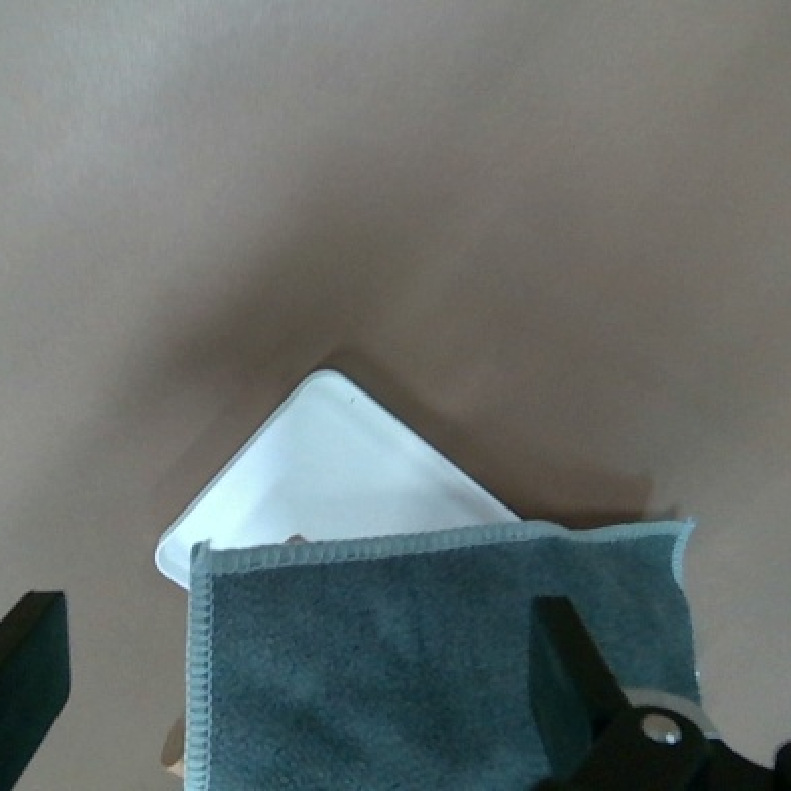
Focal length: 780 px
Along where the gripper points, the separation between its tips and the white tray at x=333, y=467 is 14.9 cm.
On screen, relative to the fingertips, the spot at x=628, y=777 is lower.
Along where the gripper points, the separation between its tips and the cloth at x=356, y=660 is 3.6 cm.
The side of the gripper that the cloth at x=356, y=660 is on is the right.
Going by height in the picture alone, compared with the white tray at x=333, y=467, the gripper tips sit lower.
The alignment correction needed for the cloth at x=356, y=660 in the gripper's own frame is 1.2 cm to the right and 3.1 cm down.
